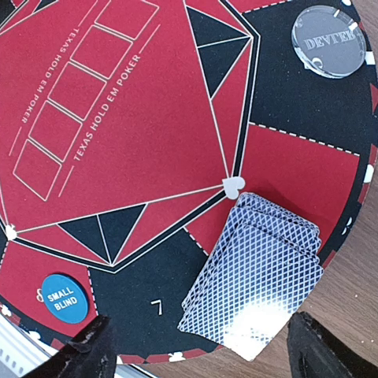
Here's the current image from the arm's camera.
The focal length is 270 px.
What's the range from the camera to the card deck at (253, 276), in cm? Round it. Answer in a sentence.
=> The depth of the card deck at (253, 276) is 15 cm.
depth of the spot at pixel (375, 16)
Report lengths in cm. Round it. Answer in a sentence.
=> From the lens, the spot at pixel (375, 16) is about 16 cm away.
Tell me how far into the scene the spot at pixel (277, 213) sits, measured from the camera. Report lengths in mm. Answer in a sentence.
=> The camera sees the spot at pixel (277, 213) at a depth of 163 mm.
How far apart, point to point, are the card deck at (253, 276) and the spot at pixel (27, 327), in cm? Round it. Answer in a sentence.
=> A string stretched from the card deck at (253, 276) to the spot at pixel (27, 327) would measure 23 cm.
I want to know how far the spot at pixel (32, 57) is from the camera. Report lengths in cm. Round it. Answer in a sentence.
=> Along the camera's viewing axis, the spot at pixel (32, 57) is 19 cm out.
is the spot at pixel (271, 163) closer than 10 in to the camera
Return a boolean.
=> True
